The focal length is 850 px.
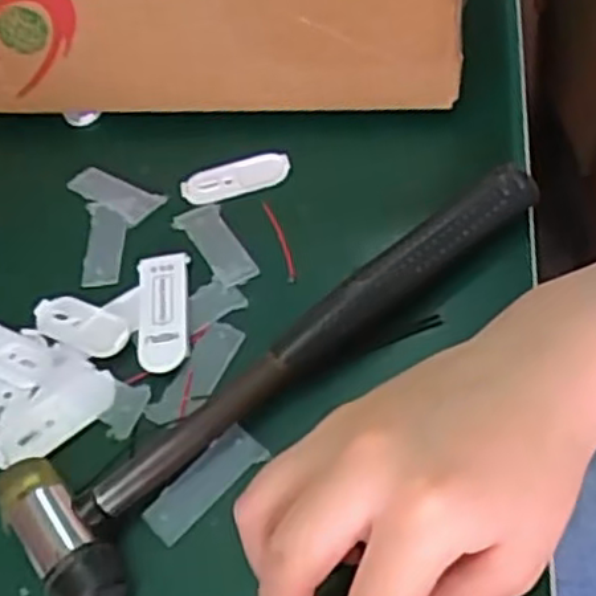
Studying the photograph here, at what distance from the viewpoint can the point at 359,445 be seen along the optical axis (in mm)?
248

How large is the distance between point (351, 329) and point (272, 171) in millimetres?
102

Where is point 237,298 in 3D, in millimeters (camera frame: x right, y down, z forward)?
(-25, 0, 355)

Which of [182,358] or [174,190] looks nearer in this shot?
[182,358]

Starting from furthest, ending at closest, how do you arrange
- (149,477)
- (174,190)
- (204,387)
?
(174,190), (204,387), (149,477)

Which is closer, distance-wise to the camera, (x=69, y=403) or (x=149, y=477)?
(x=149, y=477)

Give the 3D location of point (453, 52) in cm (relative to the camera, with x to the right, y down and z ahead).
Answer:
(6.7, -10.6, 35.9)

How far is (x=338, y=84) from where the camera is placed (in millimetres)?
379

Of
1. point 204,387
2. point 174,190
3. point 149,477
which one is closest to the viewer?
point 149,477

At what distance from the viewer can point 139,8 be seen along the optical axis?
0.350 meters

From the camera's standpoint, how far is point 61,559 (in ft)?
0.919

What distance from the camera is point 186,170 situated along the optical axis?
0.400m

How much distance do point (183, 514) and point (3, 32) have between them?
0.752 feet

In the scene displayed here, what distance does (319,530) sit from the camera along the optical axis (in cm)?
24.7

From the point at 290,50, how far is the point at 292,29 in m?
0.012

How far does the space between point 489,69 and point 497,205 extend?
0.483ft

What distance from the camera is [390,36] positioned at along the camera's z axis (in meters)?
0.352

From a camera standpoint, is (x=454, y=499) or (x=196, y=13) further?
(x=196, y=13)

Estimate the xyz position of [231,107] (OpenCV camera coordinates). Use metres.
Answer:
(-0.032, -0.091, 0.402)

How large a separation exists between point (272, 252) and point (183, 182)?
62 mm

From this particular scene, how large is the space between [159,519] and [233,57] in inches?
7.71

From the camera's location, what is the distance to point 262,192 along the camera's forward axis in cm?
38.7

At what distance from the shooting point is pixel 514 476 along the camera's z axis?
24.5 centimetres
